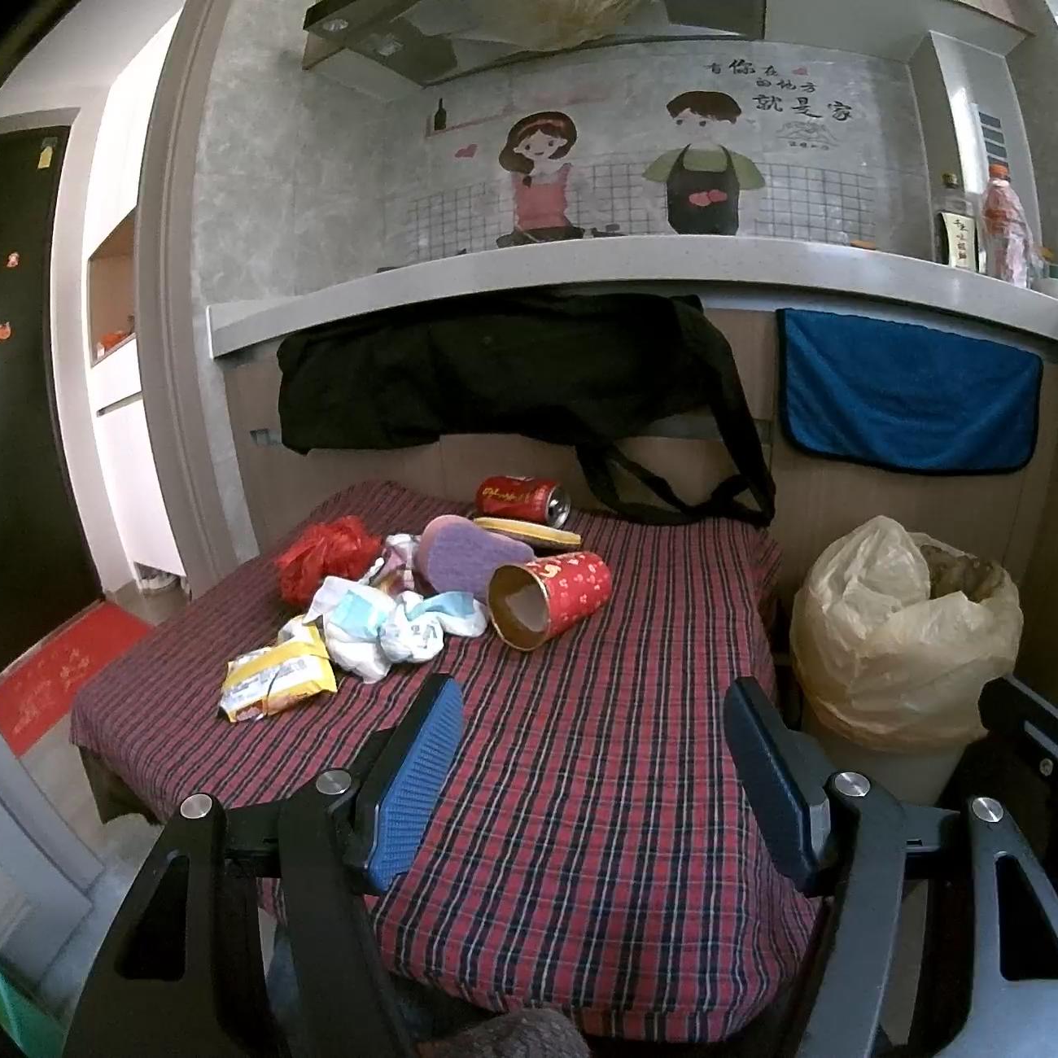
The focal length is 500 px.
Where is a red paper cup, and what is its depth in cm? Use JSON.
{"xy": [551, 599], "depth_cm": 35.1}
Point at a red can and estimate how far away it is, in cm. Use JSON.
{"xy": [521, 497], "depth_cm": 57.7}
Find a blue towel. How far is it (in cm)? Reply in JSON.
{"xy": [907, 391], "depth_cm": 47.7}
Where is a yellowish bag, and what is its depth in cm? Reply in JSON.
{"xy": [903, 644], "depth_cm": 34.1}
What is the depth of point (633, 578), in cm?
48.2
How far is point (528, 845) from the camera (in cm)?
22.4
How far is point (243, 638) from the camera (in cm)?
39.2
